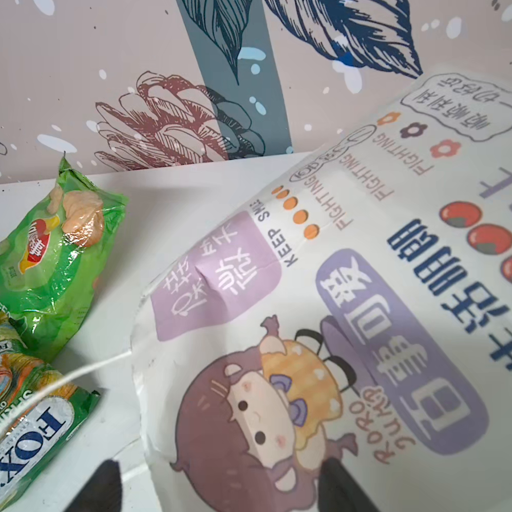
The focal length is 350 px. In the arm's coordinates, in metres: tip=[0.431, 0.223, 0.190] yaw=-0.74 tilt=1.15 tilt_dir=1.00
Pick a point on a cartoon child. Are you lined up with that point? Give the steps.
Cartoon child: pixel (271, 383)
Spot straight below the gripper: (248, 490)
Offset right in the image: about 0.011 m
Offset up in the image: about 0.033 m
Image right, in the arm's axes = (cos(yaw), sin(yaw)) = (cos(-0.74), sin(-0.74)) = (0.738, -0.674)
Image up, in the arm's axes = (-sin(yaw), cos(yaw)) = (0.674, 0.738)
Move = offset right * image right + offset up * image up = 0.011 * (0.738, -0.674) + 0.033 * (0.674, 0.738) = (0.030, 0.017) m
Target = tip + move = (0.431, 0.223) + (0.030, 0.017) = (0.461, 0.240) m
Distance to move = sqrt(0.030^2 + 0.017^2) = 0.034 m
Lined up (within 0.02 m)? 0.034 >= 0.02, so no
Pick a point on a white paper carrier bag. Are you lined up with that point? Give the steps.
White paper carrier bag: pixel (442, 317)
Spot straight below the gripper: (248, 490)
Offset right in the image: about 0.074 m
Offset up in the image: about 0.043 m
Image right, in the arm's axes = (cos(yaw), sin(yaw)) = (cos(-0.74), sin(-0.74)) = (0.738, -0.674)
Image up, in the arm's axes = (-sin(yaw), cos(yaw)) = (0.674, 0.738)
Move = offset right * image right + offset up * image up = 0.074 * (0.738, -0.674) + 0.043 * (0.674, 0.738) = (0.084, -0.018) m
Target = tip + move = (0.431, 0.223) + (0.084, -0.018) = (0.515, 0.205) m
Distance to move = sqrt(0.084^2 + (-0.018)^2) = 0.086 m
Lined up (within 0.02 m)? 0.086 >= 0.02, so no
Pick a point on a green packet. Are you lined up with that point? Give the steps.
Green packet: pixel (49, 259)
Spot straight below the gripper: (248, 490)
Offset right in the image: about -0.209 m
Offset up in the image: about 0.203 m
Image right, in the arm's axes = (cos(yaw), sin(yaw)) = (cos(-0.74), sin(-0.74)) = (0.738, -0.674)
Image up, in the arm's axes = (-sin(yaw), cos(yaw)) = (0.674, 0.738)
Move = offset right * image right + offset up * image up = -0.209 * (0.738, -0.674) + 0.203 * (0.674, 0.738) = (-0.017, 0.291) m
Target = tip + move = (0.431, 0.223) + (-0.017, 0.291) = (0.414, 0.514) m
Distance to move = sqrt((-0.017)^2 + 0.291^2) = 0.291 m
Lined up (within 0.02 m)? 0.291 >= 0.02, so no
